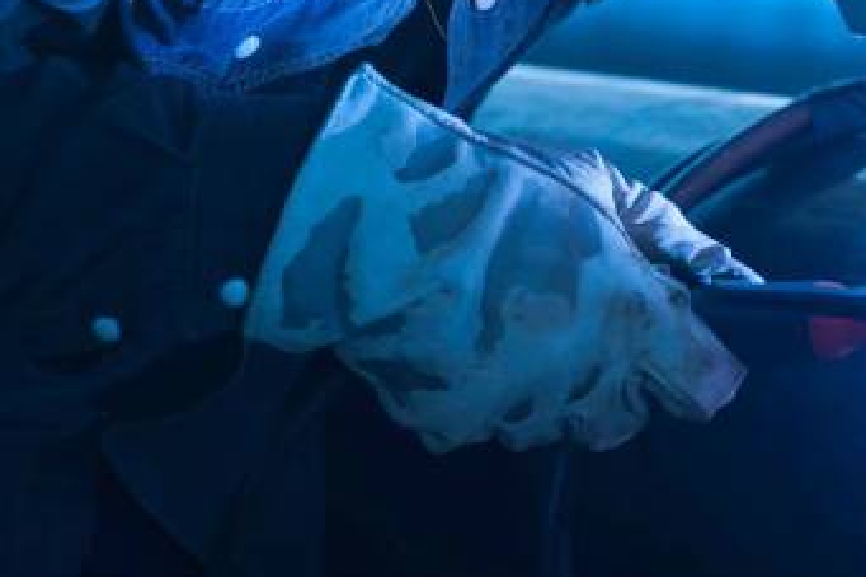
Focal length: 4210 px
Is the camera more than 3 m away from the point at (x=19, y=293)? (Y/N)
N
Give the depth of the shirt pocket @ (x=265, y=21) relative to the camera. Use m.
approximately 1.66 m
Length of the straight line joining the shirt pocket @ (x=265, y=21) and the welding glove @ (x=491, y=280) (m)?
approximately 0.21 m
How far into the scene is the welding glove @ (x=491, y=280), counting from the camera (m)?
approximately 1.50 m
Guess how far the point at (x=242, y=570) is from the lens. Use m.
approximately 1.59 m
What's the 3D distance the point at (x=242, y=570) to the point at (x=19, y=293) (m)?
approximately 0.16 m
